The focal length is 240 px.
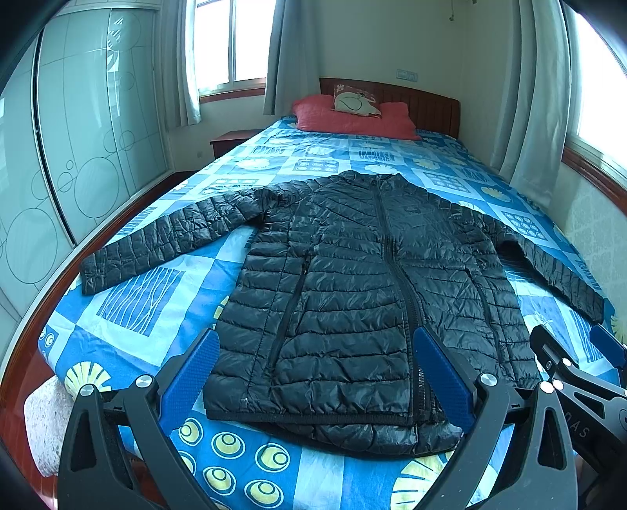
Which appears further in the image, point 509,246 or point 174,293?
point 509,246

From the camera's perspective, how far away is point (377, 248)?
44.5 cm

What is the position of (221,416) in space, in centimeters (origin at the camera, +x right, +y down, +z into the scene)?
(-10.2, 16.7, 20.4)

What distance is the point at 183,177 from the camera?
217.8cm

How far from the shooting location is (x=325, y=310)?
1.047 feet

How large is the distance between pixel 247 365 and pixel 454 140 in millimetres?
1994

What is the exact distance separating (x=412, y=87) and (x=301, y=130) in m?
1.028

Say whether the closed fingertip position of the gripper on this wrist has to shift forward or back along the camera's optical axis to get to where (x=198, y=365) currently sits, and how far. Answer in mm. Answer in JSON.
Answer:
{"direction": "back", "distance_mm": 47}

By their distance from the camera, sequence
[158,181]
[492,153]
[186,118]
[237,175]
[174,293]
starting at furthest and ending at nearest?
[158,181], [186,118], [492,153], [237,175], [174,293]

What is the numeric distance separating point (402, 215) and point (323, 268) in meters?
0.280

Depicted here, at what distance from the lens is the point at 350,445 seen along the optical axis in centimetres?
18.5

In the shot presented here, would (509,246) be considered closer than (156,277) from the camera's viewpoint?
No

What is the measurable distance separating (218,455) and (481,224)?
693mm

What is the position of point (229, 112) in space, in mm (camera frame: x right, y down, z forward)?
(-786, -1349, 1769)

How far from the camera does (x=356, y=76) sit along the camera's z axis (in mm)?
1473

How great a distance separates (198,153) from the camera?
6.672ft

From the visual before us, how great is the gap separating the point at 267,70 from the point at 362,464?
2.157 meters

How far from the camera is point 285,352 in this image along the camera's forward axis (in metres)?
0.271

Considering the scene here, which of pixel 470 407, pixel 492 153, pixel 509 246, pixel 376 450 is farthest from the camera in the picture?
pixel 492 153

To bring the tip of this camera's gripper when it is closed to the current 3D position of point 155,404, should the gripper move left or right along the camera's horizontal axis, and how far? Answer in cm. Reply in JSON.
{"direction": "left", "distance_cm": 5.3}

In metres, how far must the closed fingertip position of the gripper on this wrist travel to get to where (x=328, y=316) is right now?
0.184

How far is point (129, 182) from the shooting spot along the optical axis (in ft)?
5.325

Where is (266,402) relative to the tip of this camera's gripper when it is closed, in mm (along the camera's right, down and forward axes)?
(-52, 112, 86)

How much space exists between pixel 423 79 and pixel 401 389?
6.993 feet

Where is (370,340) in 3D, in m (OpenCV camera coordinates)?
(0.065, 0.096, 0.276)

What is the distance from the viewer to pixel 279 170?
30.99 inches

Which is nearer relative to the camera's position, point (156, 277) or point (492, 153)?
point (156, 277)
